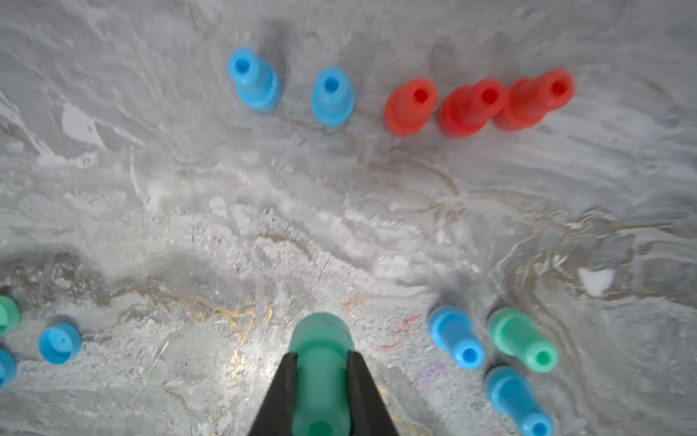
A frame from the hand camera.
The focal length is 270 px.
camera-to-point at (x=342, y=66) distance: 0.173 metres
depth of the point at (x=526, y=202): 0.186 metres
the green stamp located at (x=522, y=340) depth estimate: 0.165 metres
